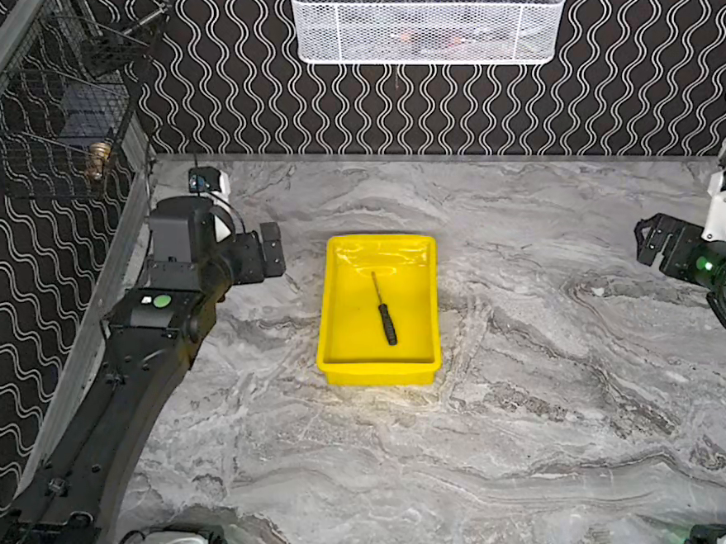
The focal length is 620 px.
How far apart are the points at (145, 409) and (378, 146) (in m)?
0.823
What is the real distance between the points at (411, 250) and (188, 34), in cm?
53.4
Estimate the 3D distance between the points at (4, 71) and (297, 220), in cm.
50.4
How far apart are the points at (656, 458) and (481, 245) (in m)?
0.433
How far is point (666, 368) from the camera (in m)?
0.953
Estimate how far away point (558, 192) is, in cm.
117.6
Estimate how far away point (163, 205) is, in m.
0.634
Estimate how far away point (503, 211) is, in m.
1.149
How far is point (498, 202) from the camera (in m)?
1.169
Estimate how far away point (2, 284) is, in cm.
84.8
